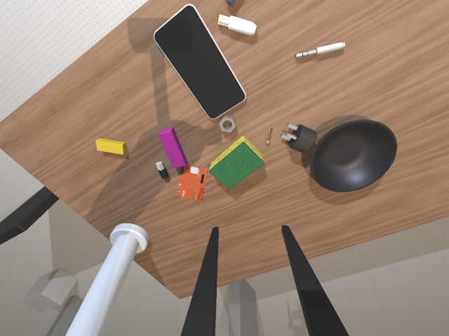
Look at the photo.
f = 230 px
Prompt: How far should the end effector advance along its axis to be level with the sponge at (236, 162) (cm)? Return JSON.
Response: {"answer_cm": 25}

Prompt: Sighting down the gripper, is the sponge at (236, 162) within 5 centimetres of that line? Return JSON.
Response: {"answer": false}

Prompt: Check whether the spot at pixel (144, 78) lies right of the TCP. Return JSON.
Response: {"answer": false}

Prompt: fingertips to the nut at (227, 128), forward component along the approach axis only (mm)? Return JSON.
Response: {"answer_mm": 274}

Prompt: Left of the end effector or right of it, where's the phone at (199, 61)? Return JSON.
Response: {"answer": "left"}

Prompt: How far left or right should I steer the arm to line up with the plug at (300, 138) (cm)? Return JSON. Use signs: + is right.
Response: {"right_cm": 11}

